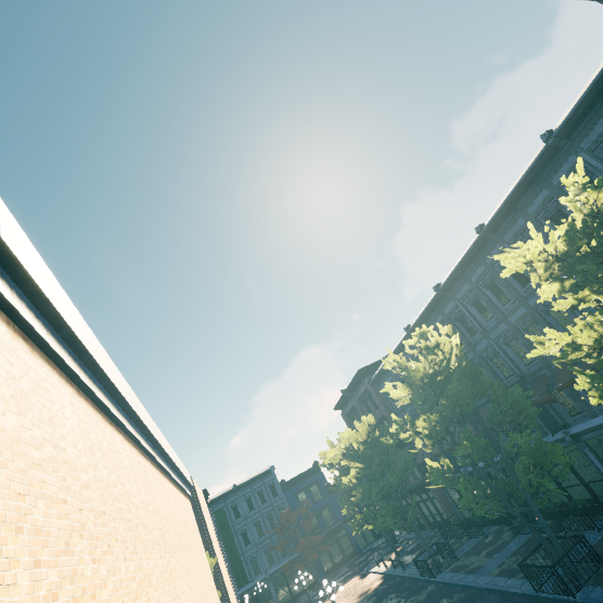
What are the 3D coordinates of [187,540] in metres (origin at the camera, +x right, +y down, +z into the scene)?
(-3.21, 6.77, 10.02)

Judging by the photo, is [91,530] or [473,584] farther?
[473,584]

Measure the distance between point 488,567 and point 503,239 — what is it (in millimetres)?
17297

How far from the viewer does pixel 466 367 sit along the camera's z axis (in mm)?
15532

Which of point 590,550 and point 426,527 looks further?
point 426,527

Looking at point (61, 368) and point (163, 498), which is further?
point (163, 498)

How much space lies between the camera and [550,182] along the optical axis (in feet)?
47.1

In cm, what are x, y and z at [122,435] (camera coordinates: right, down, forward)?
(-327, 246, 652)

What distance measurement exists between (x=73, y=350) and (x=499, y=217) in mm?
17902

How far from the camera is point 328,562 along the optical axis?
4070 cm

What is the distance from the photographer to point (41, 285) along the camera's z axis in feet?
12.7

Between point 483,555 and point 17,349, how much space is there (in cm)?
2581

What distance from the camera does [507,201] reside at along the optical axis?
1571cm

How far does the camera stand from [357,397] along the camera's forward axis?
3790 centimetres

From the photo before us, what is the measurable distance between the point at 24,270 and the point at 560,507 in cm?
2575

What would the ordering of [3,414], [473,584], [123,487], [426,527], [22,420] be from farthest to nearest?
[426,527], [473,584], [123,487], [22,420], [3,414]

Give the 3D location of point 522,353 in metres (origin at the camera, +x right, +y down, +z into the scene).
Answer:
(11.96, 2.78, 18.33)

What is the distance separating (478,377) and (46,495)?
1678 cm

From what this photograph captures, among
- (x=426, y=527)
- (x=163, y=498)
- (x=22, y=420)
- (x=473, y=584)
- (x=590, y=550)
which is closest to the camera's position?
(x=22, y=420)

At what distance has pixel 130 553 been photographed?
15.3 feet

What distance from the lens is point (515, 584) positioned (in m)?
15.1

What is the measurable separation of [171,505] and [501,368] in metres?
18.5

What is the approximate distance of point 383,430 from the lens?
26859 mm
